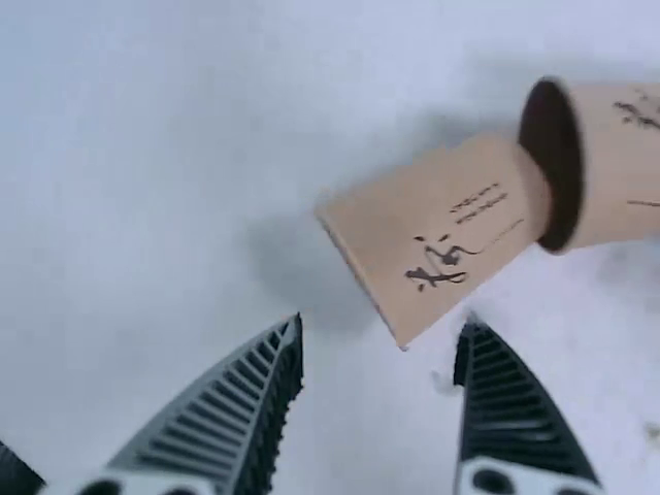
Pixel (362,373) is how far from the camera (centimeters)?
24.2 cm
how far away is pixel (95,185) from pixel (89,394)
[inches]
4.9 in
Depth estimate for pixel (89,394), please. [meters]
0.274 m
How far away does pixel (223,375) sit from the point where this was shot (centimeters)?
10.2 cm
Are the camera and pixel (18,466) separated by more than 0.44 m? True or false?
false
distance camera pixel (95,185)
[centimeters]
28.7 cm
